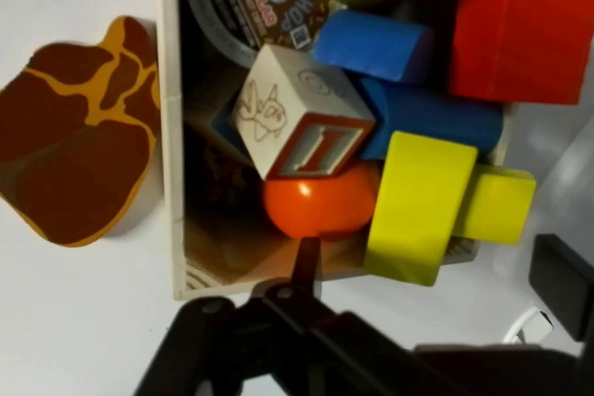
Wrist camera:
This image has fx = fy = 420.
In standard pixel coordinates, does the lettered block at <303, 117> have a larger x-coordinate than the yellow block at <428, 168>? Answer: No
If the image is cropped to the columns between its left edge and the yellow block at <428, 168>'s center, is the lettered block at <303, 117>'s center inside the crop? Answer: Yes
